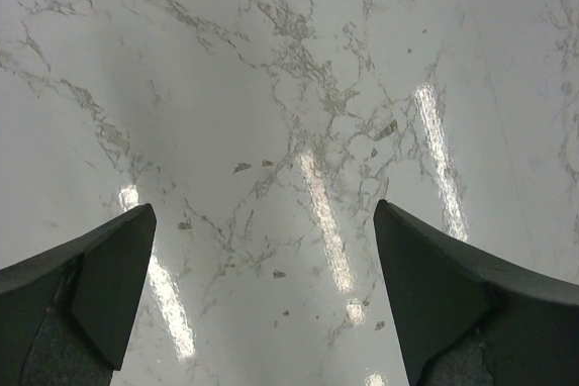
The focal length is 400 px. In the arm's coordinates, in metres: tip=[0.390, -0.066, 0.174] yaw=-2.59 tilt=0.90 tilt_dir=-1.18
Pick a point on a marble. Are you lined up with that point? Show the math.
Marble: pixel (259, 79)
Spot straight below the gripper: (224, 187)
Gap right in the picture ≈ 0.027 m
Gap up in the picture ≈ 0.083 m
Picture right, in the arm's axes = (cos(yaw), sin(yaw)) = (cos(-2.59), sin(-2.59)) = (-0.852, -0.524)
Picture up, in the arm's axes = (-sin(yaw), cos(yaw)) = (0.524, -0.852)
Move = gap right · picture right + gap up · picture up = 0.027 · (-0.852, -0.524) + 0.083 · (0.524, -0.852) = (0.020, -0.085) m
Target = tip + move = (0.390, -0.066) + (0.020, -0.085) = (0.410, -0.151) m
Distance to move = √(0.020² + (-0.085)²) = 0.087 m
Lined up (within 0.02 m)? 0.087 ≥ 0.02, so no
